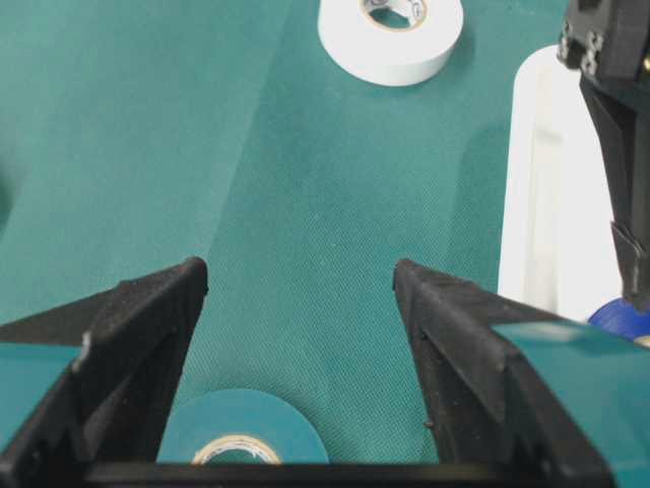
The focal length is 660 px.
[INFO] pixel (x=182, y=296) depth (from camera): 135 millimetres.
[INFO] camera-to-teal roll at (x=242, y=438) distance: 250 millimetres.
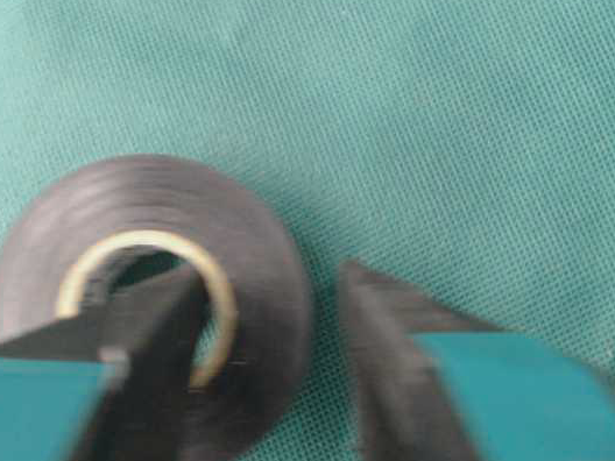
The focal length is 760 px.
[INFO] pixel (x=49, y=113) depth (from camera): 187 millimetres.
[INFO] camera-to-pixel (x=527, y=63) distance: 182 millimetres.
